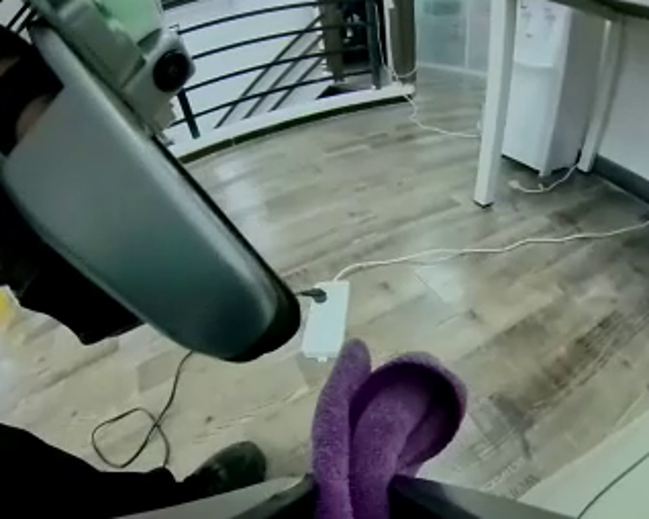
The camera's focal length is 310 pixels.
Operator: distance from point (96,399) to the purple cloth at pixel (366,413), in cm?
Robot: About 90.0 centimetres
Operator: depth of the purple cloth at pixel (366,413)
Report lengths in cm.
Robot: About 10.0 centimetres
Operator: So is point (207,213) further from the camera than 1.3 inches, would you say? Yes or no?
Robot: Yes
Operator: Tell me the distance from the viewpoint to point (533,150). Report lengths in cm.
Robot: About 116.9 centimetres
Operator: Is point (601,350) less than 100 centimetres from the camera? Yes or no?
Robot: Yes
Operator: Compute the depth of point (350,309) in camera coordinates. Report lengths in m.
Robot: About 0.755 metres
